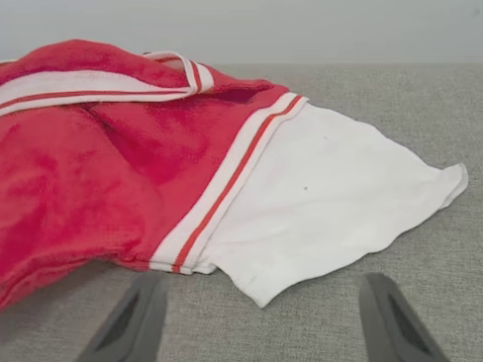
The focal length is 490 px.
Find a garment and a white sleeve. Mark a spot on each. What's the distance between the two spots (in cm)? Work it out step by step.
Garment: pixel (83, 152), depth ≈ 24.7 cm
White sleeve: pixel (338, 192), depth ≈ 25.7 cm
Gap in the image plane ≈ 13.1 cm
Depth gap = 25.7 - 24.7 = 1.0 cm
Total distance = √(gap in the image plane² + depth gap²) = √(13.1² + 1.0²) = 13.1 cm
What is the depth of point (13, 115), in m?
0.263
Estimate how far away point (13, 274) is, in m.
0.195
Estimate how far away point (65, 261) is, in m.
0.210
